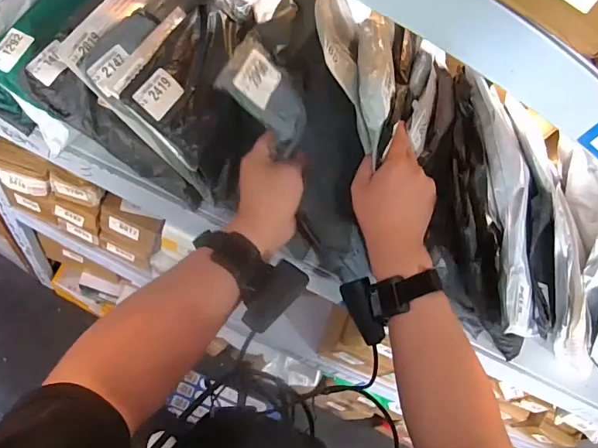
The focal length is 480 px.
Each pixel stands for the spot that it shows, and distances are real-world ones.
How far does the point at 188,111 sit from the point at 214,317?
0.239m

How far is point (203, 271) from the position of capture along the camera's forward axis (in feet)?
1.334

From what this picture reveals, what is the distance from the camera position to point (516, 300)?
500mm

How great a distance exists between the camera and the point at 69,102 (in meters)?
0.486

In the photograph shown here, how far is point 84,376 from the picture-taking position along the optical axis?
31.4cm

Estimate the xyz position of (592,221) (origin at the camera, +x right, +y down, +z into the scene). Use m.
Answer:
(0.469, -0.009, 0.654)

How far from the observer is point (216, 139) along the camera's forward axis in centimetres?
54.1

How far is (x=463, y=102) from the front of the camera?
574 mm

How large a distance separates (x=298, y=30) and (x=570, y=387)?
2.316 ft

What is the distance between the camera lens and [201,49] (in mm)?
535

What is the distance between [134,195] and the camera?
0.586 metres

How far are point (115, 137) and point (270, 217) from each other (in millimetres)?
212

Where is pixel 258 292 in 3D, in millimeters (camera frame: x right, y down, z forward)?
(-36, 62, 429)

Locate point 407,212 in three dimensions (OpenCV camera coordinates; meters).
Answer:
(0.105, -0.011, 0.450)

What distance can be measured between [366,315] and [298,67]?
274 millimetres

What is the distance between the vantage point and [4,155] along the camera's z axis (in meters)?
0.675

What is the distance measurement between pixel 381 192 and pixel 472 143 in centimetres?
18.1
